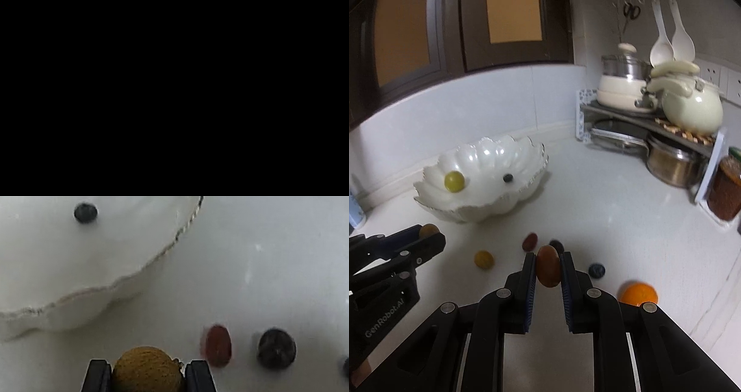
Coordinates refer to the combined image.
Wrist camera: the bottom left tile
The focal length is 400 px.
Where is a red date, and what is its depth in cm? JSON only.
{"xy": [217, 344], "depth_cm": 25.9}
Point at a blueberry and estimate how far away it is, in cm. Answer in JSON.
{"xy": [86, 213], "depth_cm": 35.6}
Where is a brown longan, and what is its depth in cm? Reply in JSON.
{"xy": [147, 378], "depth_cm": 11.2}
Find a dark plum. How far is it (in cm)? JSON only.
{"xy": [276, 347], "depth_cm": 24.8}
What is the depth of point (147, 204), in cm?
35.2
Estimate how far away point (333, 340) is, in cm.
27.6
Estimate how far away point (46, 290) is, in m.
0.301
